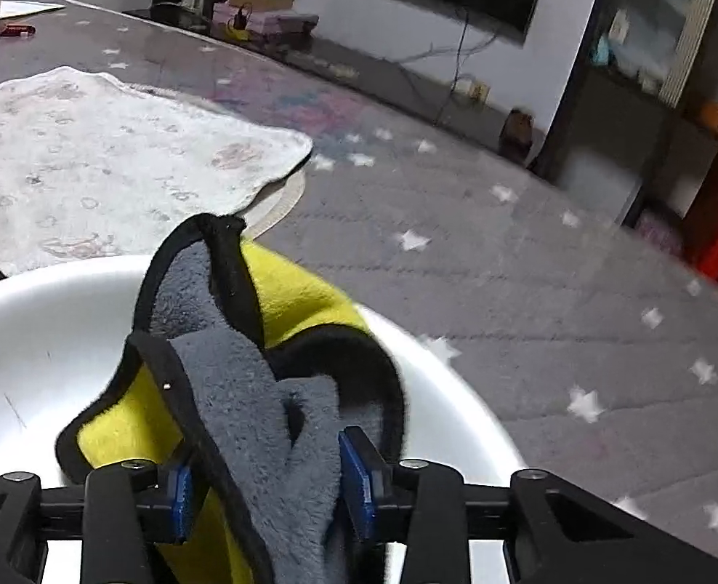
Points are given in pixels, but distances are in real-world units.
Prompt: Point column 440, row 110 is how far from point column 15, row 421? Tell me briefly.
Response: About 194.3 centimetres.

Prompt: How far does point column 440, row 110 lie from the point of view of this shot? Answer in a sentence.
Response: Point column 440, row 110 sits about 191.7 centimetres away.

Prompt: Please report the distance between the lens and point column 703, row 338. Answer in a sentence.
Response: The depth is 37.3 centimetres.

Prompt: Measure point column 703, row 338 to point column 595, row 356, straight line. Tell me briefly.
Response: Roughly 14.9 centimetres.

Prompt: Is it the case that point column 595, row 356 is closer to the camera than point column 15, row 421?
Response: No.

